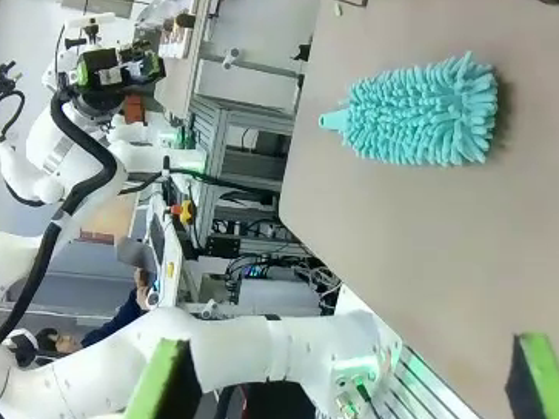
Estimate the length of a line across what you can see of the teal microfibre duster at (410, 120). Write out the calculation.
Actual span ~ 11.4 cm
Opposite edges: (403, 69), (416, 164)
Apparent span = sqrt((416 - 403)**2 + (164 - 69)**2) = 96 px
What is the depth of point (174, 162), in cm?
224.7
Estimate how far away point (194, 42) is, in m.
1.978
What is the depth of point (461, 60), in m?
0.565
